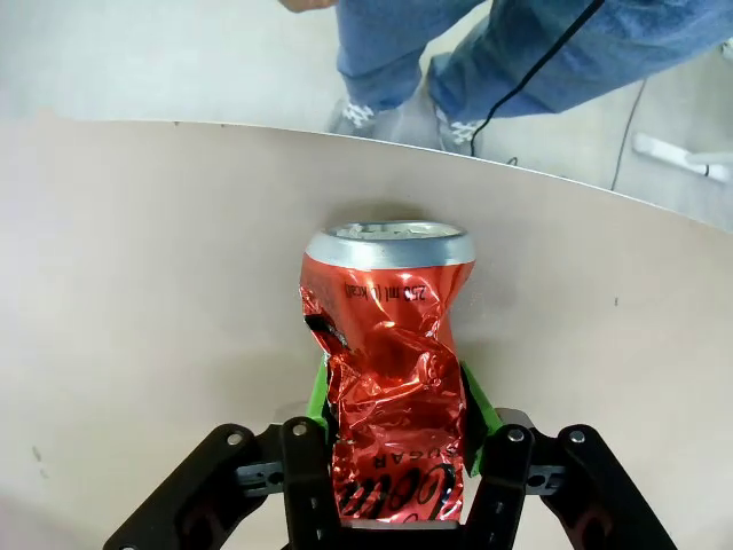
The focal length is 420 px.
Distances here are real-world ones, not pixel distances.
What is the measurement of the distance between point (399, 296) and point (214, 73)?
93.9 centimetres

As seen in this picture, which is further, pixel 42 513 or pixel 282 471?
pixel 42 513

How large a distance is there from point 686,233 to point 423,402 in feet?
0.54

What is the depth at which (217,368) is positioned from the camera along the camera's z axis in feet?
0.44

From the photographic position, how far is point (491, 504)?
7.9cm

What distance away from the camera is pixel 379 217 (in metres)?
0.13

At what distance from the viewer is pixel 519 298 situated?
14.5 centimetres

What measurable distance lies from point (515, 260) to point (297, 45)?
3.024ft

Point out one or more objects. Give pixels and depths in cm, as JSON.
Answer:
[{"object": "red can", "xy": [389, 332], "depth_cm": 11.0}]

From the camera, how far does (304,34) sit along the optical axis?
2.805 feet

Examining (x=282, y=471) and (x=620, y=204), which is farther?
(x=620, y=204)

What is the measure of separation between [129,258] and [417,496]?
115mm

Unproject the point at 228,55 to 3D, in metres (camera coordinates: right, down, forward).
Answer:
(-0.300, -0.530, 0.834)

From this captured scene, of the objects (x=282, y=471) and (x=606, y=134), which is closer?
(x=282, y=471)

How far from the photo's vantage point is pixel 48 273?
0.12 metres

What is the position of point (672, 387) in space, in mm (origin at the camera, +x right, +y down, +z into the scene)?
(168, 55, 172)

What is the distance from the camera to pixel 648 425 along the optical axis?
0.17 metres

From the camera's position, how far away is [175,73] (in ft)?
2.68
